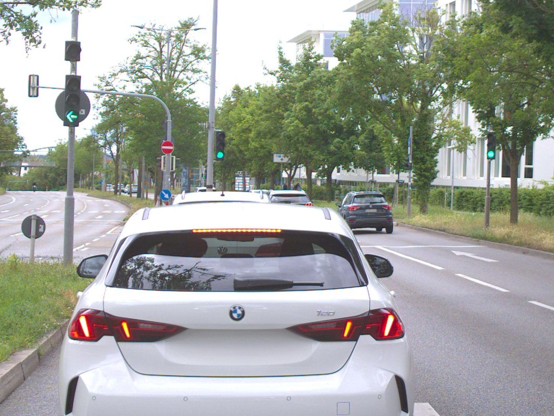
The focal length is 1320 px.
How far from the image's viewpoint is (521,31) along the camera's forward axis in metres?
33.1

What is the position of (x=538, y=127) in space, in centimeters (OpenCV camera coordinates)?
(880, -267, 4469)

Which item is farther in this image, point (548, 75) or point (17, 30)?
point (548, 75)

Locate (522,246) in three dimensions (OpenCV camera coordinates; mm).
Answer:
(6471, 1002, 35022)

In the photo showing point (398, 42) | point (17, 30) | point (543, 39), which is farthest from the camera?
point (398, 42)

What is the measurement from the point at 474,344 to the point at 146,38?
65.8 metres

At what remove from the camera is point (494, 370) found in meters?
11.9

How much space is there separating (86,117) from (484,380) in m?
12.4

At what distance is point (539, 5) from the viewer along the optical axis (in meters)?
32.0

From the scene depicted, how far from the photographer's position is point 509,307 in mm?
18453

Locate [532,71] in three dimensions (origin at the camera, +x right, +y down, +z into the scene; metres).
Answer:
(7.42, -3.95, 38.64)

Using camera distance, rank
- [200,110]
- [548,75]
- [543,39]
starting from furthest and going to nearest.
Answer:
1. [200,110]
2. [548,75]
3. [543,39]

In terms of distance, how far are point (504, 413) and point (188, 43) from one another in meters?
71.9

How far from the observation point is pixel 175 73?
66249 mm

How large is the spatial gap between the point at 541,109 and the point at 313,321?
32.1 m

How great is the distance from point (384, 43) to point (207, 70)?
16.2 m

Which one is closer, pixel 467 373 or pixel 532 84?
pixel 467 373

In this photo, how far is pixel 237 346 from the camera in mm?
6189

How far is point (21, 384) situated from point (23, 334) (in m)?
1.99

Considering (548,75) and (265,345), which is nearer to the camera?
(265,345)

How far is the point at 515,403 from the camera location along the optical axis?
32.4 ft

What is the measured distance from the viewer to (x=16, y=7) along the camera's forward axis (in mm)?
15131

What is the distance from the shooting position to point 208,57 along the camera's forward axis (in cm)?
7701
